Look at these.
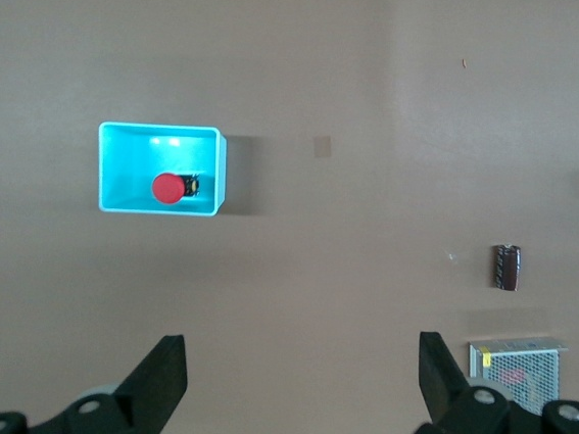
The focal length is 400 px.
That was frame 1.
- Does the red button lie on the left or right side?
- left
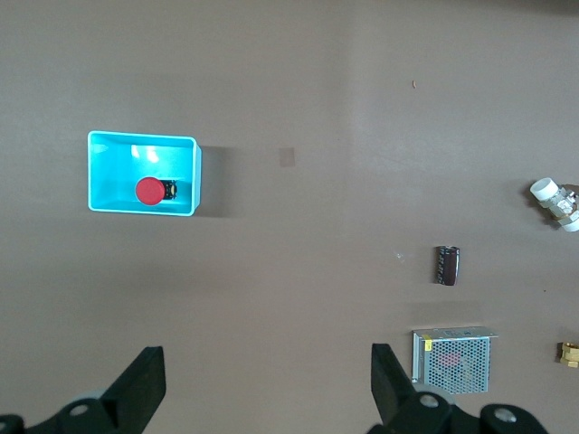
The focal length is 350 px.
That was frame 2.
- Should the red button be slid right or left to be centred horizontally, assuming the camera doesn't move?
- right
